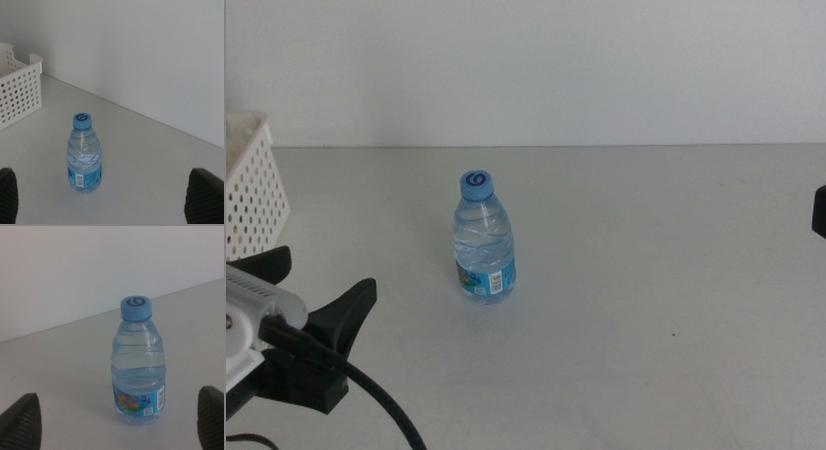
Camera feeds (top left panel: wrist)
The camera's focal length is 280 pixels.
Figure out whether the bottle near 85,152 lies left or right of the hand.

Left

For this image, determine the depth of the bottle near 85,152. (Unit: centimetres)

47.0 cm

